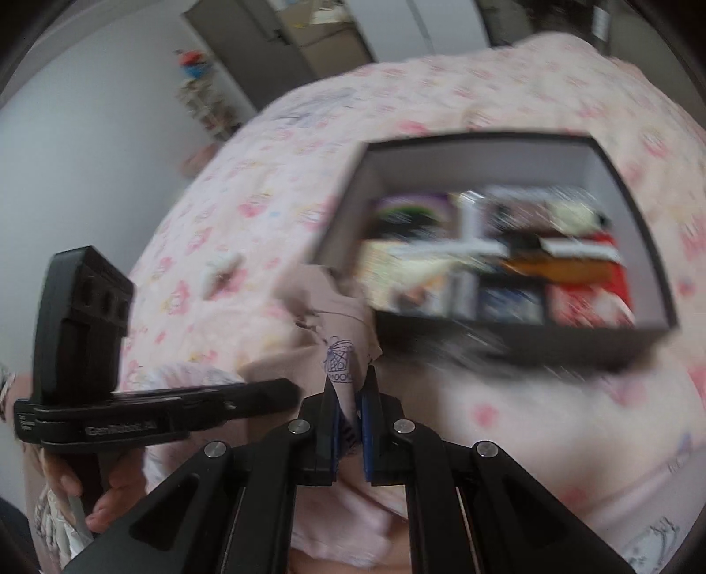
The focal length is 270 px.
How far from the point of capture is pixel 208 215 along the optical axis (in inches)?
24.95

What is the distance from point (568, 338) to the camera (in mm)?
129

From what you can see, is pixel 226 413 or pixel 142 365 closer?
pixel 226 413

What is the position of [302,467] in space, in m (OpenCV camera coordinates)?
(-0.014, 0.047, 0.067)

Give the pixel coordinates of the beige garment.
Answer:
[336,327]

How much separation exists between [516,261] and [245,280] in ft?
1.283

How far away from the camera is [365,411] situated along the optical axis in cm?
9.1

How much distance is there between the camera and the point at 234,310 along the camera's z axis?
40.8cm

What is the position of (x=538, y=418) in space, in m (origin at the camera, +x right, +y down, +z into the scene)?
(0.130, 0.080, 0.142)

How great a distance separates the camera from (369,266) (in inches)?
11.03

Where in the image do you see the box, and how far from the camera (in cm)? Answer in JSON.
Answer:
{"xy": [521, 340], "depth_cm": 15.0}

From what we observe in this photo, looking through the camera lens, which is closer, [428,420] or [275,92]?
[428,420]

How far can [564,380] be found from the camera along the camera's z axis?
0.520ft

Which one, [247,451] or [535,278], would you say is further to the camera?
[535,278]

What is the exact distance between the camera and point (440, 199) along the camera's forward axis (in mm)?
289

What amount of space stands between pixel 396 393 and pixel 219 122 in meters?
2.721

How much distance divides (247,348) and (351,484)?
0.807ft

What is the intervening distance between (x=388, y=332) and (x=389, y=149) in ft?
0.789

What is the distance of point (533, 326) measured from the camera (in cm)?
13.2
